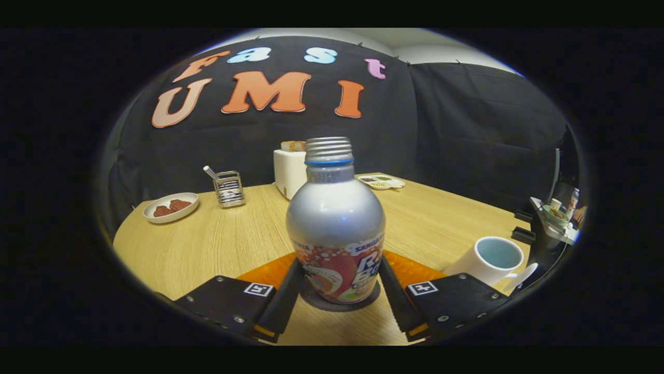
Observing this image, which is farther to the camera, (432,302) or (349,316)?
(349,316)

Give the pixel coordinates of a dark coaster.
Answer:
[311, 302]

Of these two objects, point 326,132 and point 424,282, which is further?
point 326,132

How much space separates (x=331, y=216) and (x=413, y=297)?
0.064m

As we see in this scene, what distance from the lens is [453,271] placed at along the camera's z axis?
0.420 ft

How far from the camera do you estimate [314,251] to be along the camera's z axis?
0.090m

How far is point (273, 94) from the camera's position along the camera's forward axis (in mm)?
447

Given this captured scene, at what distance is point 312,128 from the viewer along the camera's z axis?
1.789 ft

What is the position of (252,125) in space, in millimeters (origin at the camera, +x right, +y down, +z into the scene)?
(-272, -257, 469)

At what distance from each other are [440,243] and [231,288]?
0.273m

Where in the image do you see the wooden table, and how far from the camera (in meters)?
[207,244], 0.196 meters

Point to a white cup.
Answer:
[487,259]

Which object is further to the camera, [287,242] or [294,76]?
[294,76]

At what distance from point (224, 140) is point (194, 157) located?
0.131 meters

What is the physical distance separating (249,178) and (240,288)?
539mm

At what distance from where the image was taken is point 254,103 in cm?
43.5

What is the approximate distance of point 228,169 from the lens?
49.2cm

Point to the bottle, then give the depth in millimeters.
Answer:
(336, 228), 84 millimeters

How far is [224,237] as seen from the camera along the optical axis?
0.222m

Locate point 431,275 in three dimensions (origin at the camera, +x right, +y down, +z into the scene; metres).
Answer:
(0.060, 0.059, 0.083)

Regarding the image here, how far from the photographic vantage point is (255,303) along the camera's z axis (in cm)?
5.7
